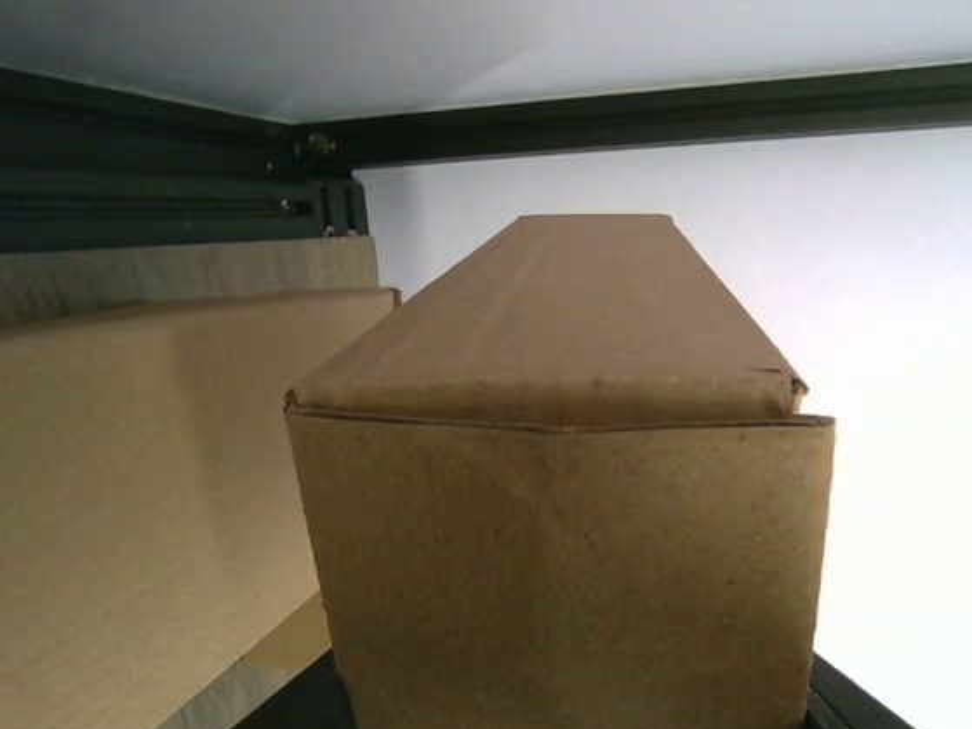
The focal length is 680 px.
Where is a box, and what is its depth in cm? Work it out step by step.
Location: (565, 474)
Endpoints: (310, 525), (825, 525)
Span in the image = 825 - 310 = 515 px
Physical span ~ 5.1 cm
Distance = focal length * physical span / span in the image = 680 * 5.1 / 515 = 6.7 cm
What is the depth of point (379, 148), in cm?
45.6
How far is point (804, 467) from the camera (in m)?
0.062
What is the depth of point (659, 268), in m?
0.118
